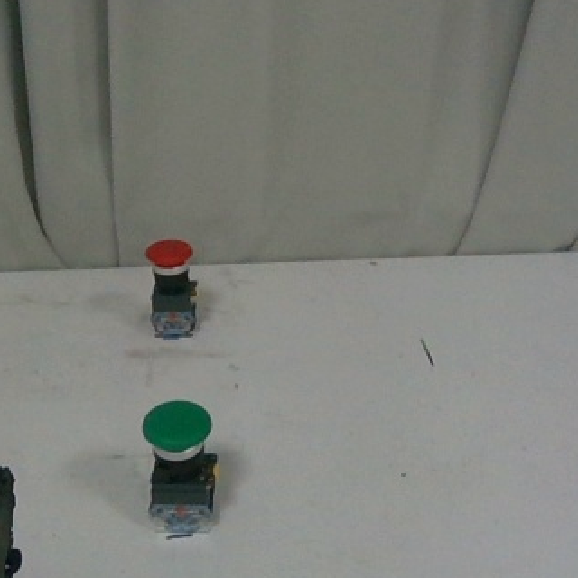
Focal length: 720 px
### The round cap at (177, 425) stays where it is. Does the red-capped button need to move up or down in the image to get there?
Down.

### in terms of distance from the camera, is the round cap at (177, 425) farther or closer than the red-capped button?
Closer.

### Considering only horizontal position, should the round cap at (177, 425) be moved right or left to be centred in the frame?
Right.

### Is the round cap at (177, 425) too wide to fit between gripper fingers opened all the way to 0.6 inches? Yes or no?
Yes.

